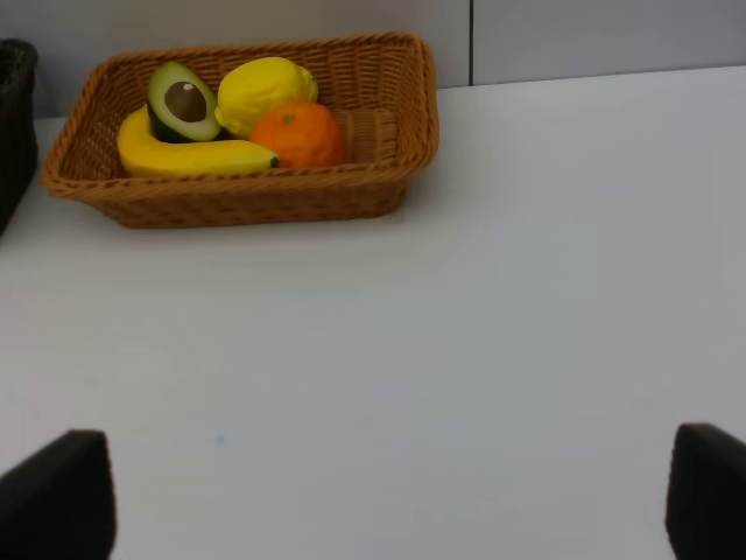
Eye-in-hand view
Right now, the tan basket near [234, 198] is 43.1 cm from the gripper tips.
